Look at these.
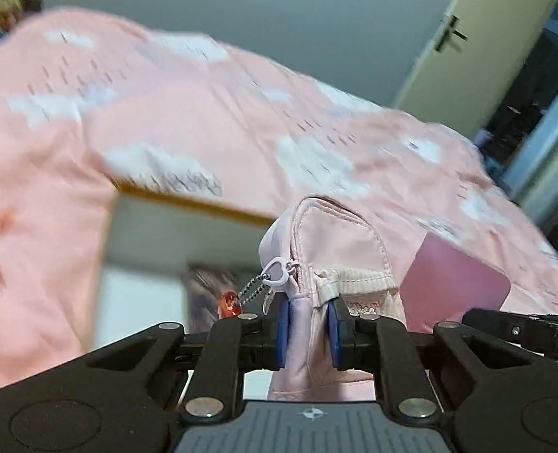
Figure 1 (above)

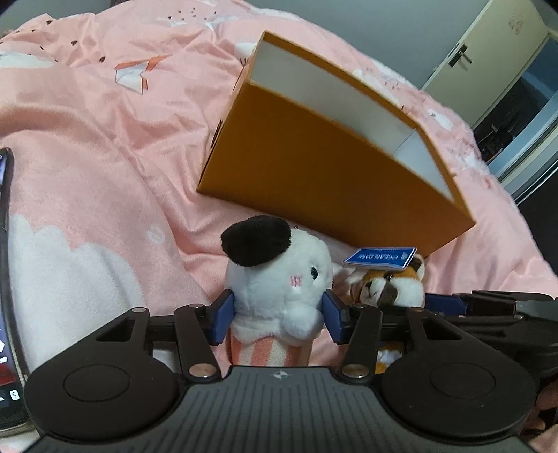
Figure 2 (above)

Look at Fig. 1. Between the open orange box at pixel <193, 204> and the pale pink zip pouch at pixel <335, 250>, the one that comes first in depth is the pale pink zip pouch.
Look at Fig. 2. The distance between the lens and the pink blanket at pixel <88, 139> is 133 millimeters.
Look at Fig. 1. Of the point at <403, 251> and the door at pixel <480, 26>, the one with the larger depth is the door at pixel <480, 26>.
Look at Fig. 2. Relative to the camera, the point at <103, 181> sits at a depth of 127 millimeters.
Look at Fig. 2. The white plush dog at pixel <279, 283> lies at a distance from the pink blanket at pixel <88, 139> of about 156 millimeters.
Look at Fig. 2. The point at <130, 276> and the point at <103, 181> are 64 millimeters apart.
